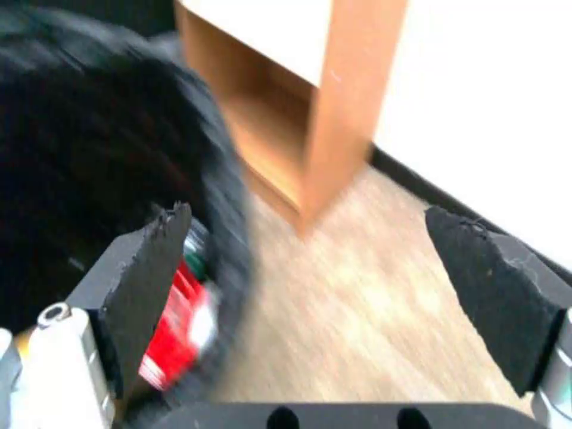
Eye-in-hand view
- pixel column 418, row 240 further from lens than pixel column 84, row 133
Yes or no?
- Yes
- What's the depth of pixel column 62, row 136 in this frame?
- Measured from the camera, pixel column 62, row 136 is 27 cm away.
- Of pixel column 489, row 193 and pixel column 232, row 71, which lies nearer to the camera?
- Measured from the camera, the closer of pixel column 489, row 193 and pixel column 232, row 71 is pixel column 489, row 193.
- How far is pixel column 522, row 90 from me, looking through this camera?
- The image puts pixel column 522, row 90 at a depth of 56 cm.
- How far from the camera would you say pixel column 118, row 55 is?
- From the lens, pixel column 118, row 55 is about 23 cm away.
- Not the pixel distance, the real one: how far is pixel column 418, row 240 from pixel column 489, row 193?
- A straight line from pixel column 418, row 240 to pixel column 489, row 193 would be 18 cm long.
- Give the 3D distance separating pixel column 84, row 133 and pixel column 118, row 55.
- The distance separating pixel column 84, row 133 and pixel column 118, row 55 is roughly 8 cm.
